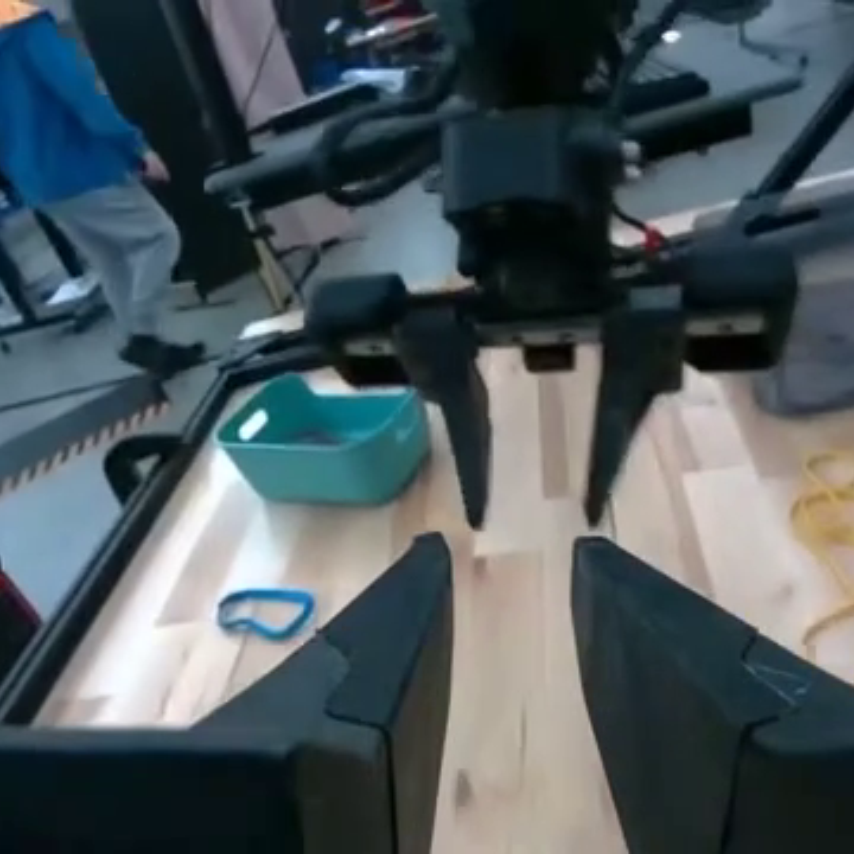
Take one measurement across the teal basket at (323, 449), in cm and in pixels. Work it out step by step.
True size ≈ 16.3 cm
Edges: (216, 434), (427, 446)
Apparent size = √((427 − 216)² + (446 − 434)²) = 211 px
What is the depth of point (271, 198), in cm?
109.5
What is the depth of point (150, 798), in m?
0.036
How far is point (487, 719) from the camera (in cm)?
36.8
